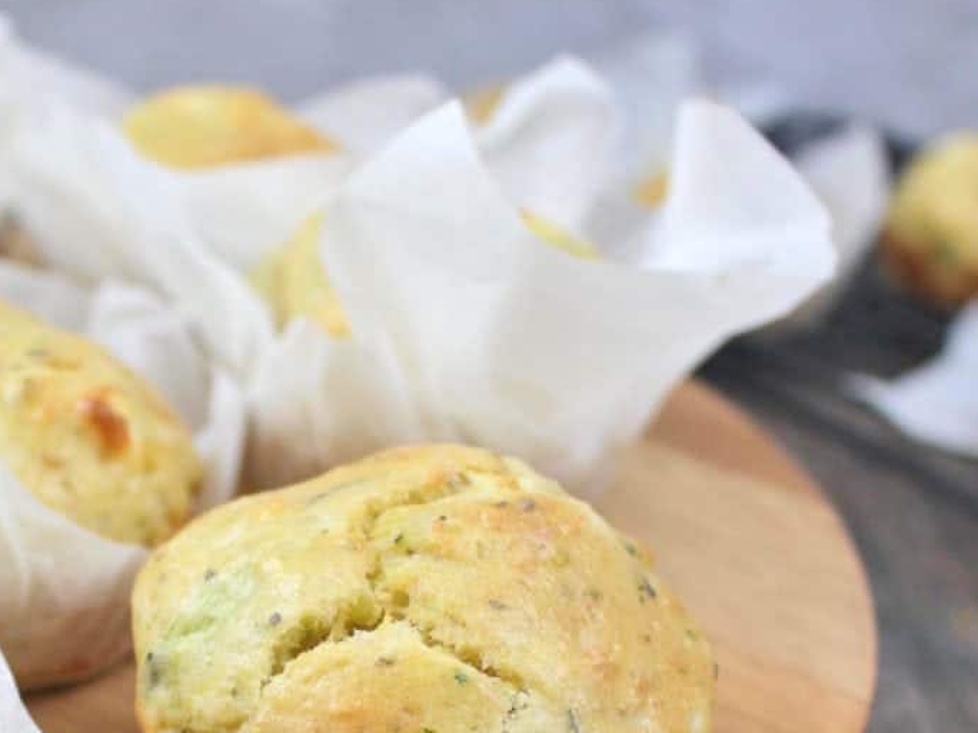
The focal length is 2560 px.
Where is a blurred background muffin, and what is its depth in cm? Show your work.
Location: (218, 127)
Edges: (123, 122), (333, 145)
Apparent span = √((333 - 123)² + (145 - 122)²) = 211 px
True span ≈ 4.2 cm
Distance = focal length × true span / apparent span = 2560 × 4.2 / 211 = 51.0 cm
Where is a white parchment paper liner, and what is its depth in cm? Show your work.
Location: (529, 303)
Edges: (249, 392), (824, 216)
Apparent span = √((824 - 249)² + (392 - 216)²) = 601 px
True span ≈ 9.9 cm
Distance = focal length × true span / apparent span = 2560 × 9.9 / 601 = 42.2 cm
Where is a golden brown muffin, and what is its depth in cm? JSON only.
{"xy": [423, 705], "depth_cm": 34.7}
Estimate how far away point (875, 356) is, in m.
0.629
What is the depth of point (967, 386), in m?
0.591
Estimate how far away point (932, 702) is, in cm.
52.6
